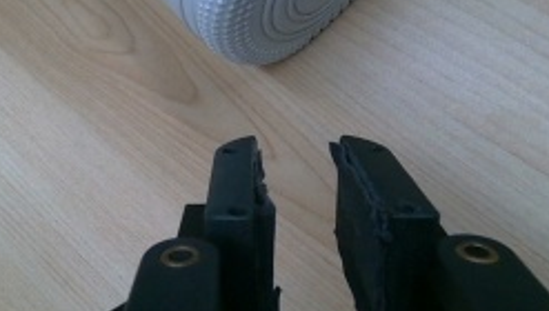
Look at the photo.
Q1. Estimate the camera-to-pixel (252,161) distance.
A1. 3.7 inches

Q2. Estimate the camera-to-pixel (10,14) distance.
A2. 8.3 inches

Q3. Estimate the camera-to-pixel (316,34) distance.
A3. 7.5 inches

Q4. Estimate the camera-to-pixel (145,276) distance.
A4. 2.5 inches

